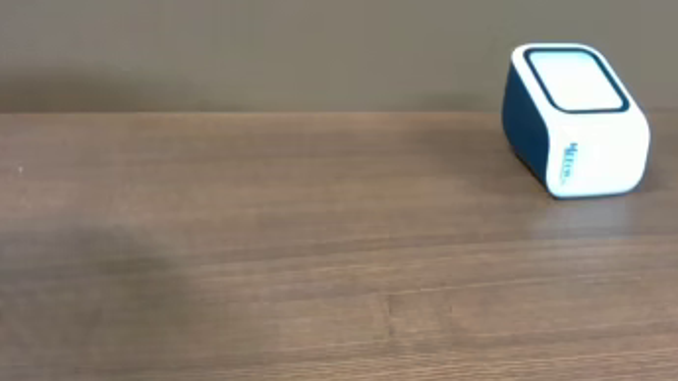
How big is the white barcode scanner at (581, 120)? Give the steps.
Actual span ≈ 11.2 cm
Edges: (504, 120), (645, 120)
Span in pixels = 645 - 504 = 141 px
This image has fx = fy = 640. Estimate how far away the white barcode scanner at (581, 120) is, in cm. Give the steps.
Distance = focal length * actual span / span in pixels = 640 * 11.2 / 141 = 50.8 cm
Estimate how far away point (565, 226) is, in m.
0.467
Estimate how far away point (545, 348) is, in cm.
35.4
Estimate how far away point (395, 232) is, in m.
0.442
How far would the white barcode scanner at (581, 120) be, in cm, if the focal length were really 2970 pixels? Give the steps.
Distance = focal length * actual span / span in pixels = 2970 * 11.2 / 141 = 235.9 cm
